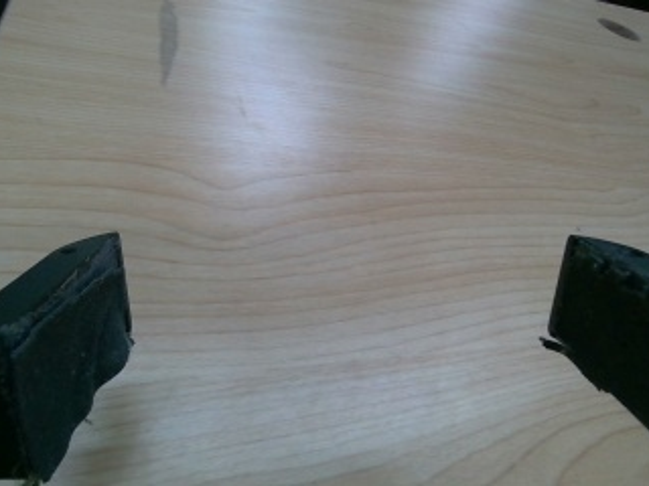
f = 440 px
I'd like the distance from the camera to the spot at [370, 381]. [cm] Answer in JSON.
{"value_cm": 13.2}
Would you say the spot at [309, 412] lies more than 7.6 cm from where the camera is? Answer in JSON.
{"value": true}
Find the depth of the spot at [579, 21]. [cm] Answer in JSON.
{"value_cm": 47.4}
Distance from camera: which is greater, the spot at [453, 306] or the spot at [589, 327]? Answer in JSON.
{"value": "spot at [453, 306]"}
